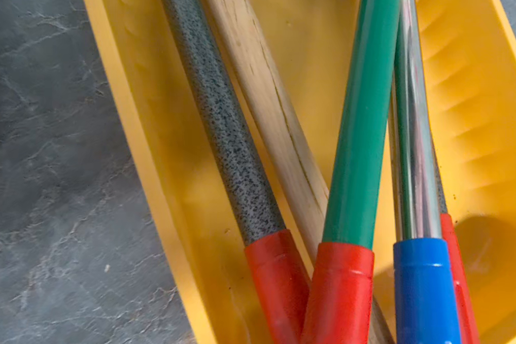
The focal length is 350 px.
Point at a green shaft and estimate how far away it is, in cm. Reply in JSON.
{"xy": [352, 205], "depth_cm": 14.4}
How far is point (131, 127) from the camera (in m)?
0.158
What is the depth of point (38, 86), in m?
0.214
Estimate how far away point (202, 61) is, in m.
0.186
